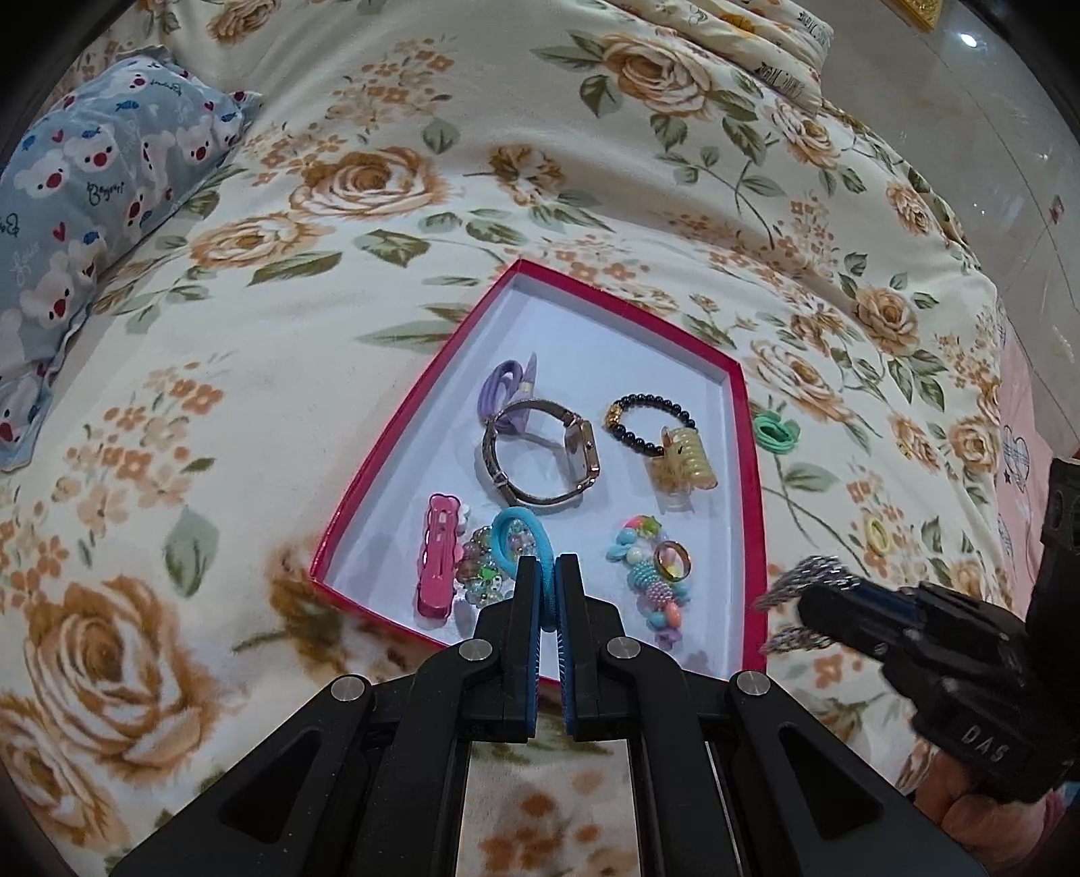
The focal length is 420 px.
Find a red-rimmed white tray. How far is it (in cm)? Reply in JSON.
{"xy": [598, 348], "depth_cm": 31.4}
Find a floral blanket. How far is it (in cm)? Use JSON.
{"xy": [422, 147], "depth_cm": 37.2}
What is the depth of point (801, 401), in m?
0.373
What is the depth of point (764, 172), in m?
0.438
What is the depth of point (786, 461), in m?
0.316
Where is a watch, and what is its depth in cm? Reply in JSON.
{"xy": [579, 440], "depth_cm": 22.2}
